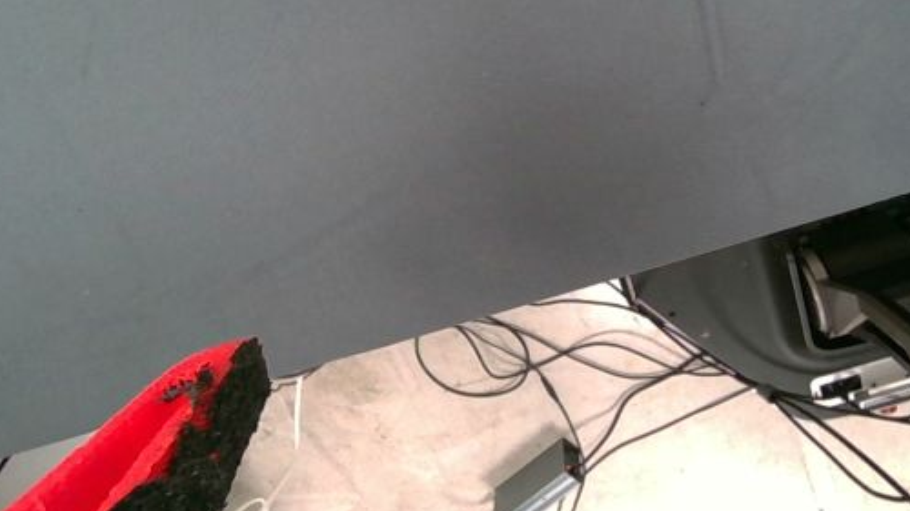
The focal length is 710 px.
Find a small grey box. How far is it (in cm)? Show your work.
Position in the image: (550, 475)
Opposite edges: (522, 469), (549, 504)
Apparent size = sqrt((549 - 522)**2 + (504 - 469)**2) = 44 px
Actual size ~ 9.9 cm
Distance from the camera = focal length * actual size / apparent size = 710 * 9.9 / 44 = 159.8 cm
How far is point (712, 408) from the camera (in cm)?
159.8
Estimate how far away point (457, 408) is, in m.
1.605
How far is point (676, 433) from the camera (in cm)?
162.9
